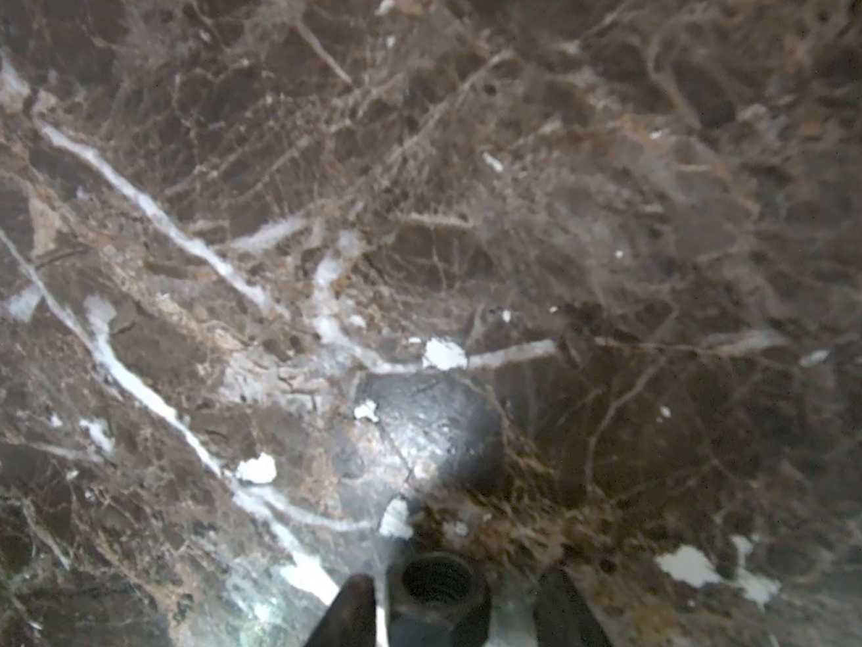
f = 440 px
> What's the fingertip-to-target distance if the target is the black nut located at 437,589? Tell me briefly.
Roughly 0.2in.
